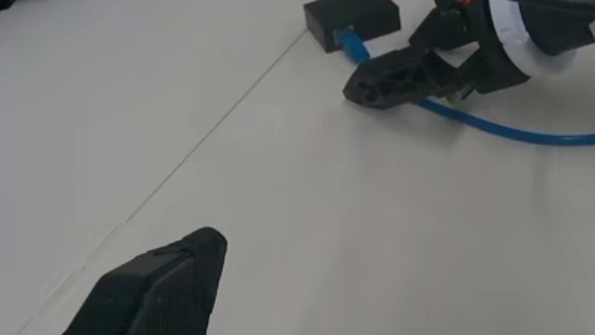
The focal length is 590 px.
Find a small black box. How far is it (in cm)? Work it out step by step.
Pixel: (366, 11)
Edge pixels: (310, 30), (394, 3)
Size in pixels = sqrt((394 - 310)^2 + (30 - 3)^2) = 88 px
True size: about 6.0 cm
Distance = focal length * true size / size in pixels = 590 * 6.0 / 88 = 40.2 cm
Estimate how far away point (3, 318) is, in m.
0.259
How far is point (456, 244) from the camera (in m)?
0.259
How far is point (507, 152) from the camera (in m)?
0.296
